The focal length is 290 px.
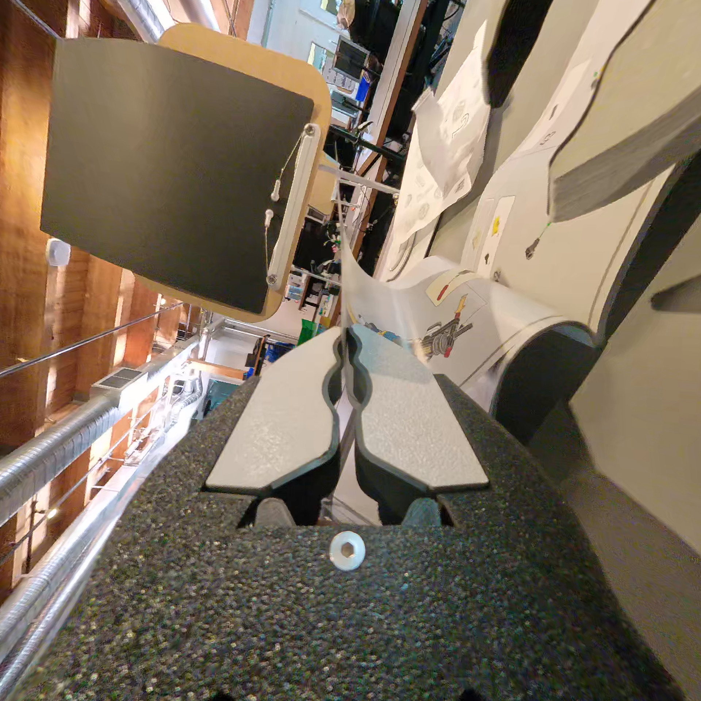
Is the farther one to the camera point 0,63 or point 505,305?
point 0,63

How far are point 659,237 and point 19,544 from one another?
553.1 cm

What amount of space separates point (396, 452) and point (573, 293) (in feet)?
0.401

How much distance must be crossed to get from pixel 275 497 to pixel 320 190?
70.30 inches

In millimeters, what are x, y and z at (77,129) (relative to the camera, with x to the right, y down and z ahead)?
(-405, -328, 436)

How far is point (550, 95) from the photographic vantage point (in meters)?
0.205

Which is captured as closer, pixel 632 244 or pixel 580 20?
pixel 632 244

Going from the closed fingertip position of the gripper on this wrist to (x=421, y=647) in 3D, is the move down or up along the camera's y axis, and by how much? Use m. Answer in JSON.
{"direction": "down", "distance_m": 0.050}

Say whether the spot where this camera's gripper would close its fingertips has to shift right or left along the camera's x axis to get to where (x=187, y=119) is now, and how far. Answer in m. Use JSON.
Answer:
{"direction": "left", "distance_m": 0.214}

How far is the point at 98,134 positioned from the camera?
42.5cm

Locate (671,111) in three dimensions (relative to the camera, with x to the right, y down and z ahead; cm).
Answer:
(6.1, -4.6, 5.6)

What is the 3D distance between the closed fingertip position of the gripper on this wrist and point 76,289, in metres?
5.017

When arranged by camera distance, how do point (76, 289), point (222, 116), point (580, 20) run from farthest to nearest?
point (76, 289), point (222, 116), point (580, 20)

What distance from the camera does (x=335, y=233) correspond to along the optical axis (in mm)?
2045

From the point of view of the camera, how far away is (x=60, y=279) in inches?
133.31

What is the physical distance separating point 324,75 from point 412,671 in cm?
526.8

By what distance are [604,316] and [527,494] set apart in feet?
0.336

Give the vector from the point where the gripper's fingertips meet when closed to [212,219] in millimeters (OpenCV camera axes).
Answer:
(-193, -173, 268)

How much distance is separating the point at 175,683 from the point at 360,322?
14.4 centimetres

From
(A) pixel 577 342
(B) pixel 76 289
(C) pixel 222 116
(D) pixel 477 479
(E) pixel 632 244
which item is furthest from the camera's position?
(B) pixel 76 289

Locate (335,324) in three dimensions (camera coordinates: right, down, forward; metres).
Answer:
(-0.084, -0.145, 1.636)

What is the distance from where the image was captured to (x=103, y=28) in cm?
291.9

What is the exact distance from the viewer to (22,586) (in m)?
3.504

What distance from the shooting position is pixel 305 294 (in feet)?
12.772

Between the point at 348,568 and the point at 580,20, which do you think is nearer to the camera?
the point at 348,568

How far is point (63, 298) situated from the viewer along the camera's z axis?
11.503ft

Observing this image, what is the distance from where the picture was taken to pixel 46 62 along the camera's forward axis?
7.520 ft
